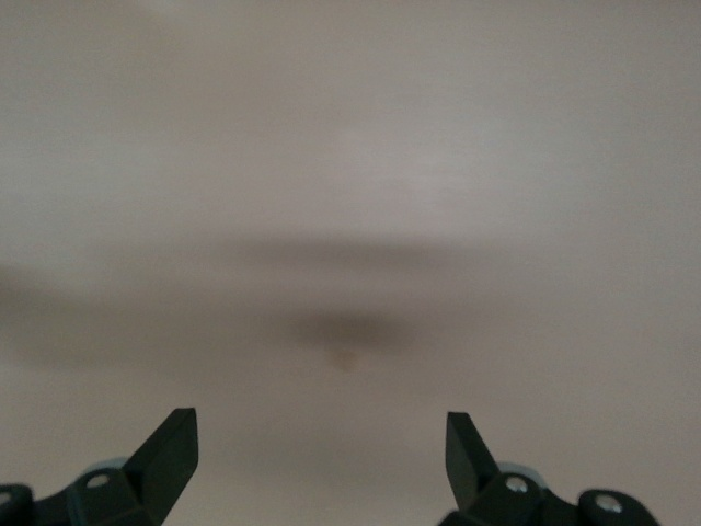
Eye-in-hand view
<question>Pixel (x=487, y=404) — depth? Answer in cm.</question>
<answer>47.6 cm.</answer>
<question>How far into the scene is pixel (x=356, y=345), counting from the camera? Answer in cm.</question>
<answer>48.4 cm.</answer>
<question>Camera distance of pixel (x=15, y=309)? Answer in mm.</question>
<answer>533 mm.</answer>
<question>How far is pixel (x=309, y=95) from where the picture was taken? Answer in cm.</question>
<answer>45.5 cm.</answer>
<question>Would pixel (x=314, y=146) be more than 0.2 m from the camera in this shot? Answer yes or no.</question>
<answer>Yes.</answer>
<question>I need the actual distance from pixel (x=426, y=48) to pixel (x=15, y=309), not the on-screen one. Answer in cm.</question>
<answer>58.5 cm.</answer>
